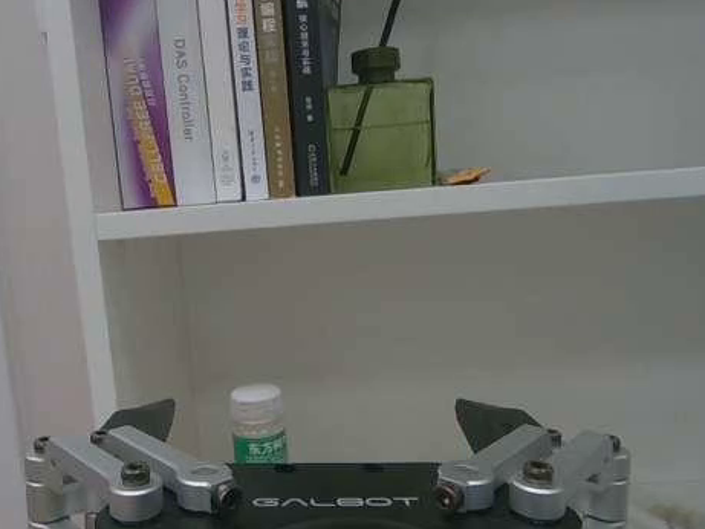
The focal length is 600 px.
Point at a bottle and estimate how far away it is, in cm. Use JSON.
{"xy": [257, 402], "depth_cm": 44.4}
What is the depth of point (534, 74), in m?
0.612
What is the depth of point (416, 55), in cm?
61.6
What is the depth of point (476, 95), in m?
0.618
